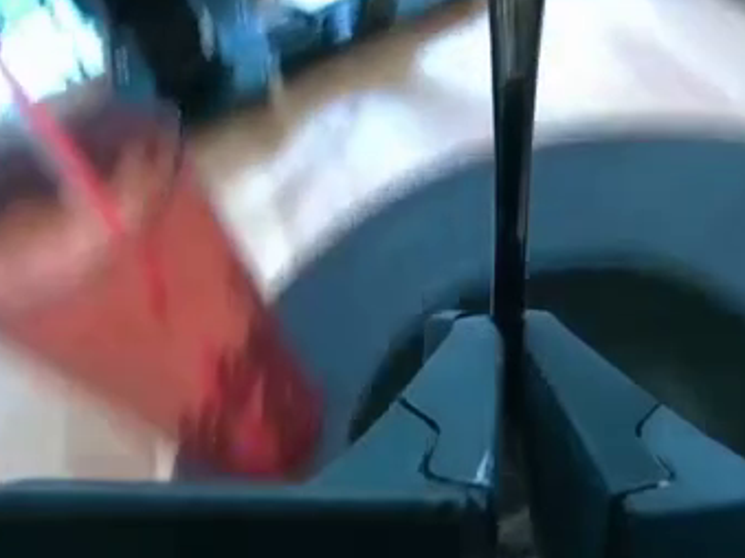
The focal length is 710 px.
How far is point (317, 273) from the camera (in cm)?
39.2
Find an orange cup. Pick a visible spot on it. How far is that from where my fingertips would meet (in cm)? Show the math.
Where the fingertips would meet: pixel (496, 348), depth ≈ 11.0 cm
Orange cup: pixel (132, 308), depth ≈ 22.3 cm
Forward = object depth - fingertip depth = 22.3 - 11.0 = 11.3 cm
Right of the fingertips ≈ -10.4 cm
Down from the fingertips ≈ 0.8 cm
Straight-line distance = sqrt(forward^2 + right^2 + down^2) = sqrt(11.3^2 + (-10.4)^2 + 0.8^2) = 15.4 cm
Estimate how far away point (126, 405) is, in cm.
25.9
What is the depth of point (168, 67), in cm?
49.7
